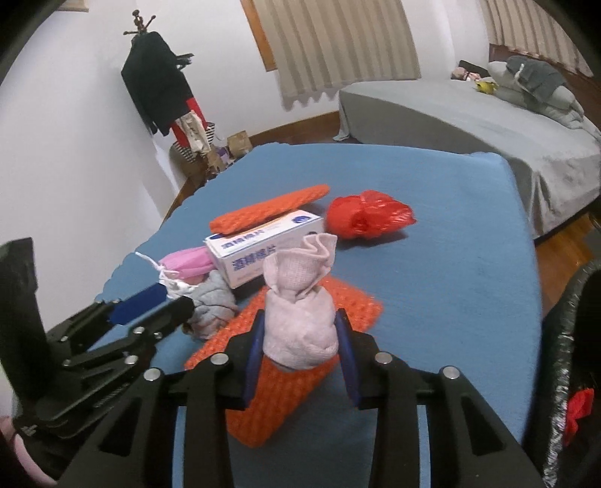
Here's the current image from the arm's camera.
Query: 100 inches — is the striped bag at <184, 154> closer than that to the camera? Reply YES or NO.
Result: YES
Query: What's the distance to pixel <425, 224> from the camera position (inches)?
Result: 8.6
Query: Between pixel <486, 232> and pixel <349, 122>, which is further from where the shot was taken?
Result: pixel <349, 122>
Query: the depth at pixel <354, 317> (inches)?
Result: 6.3
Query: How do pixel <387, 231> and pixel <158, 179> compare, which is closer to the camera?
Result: pixel <387, 231>
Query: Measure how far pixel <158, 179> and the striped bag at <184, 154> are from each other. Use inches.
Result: 14.8
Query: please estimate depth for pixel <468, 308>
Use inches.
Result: 5.7
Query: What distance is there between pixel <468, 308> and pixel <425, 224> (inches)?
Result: 4.1
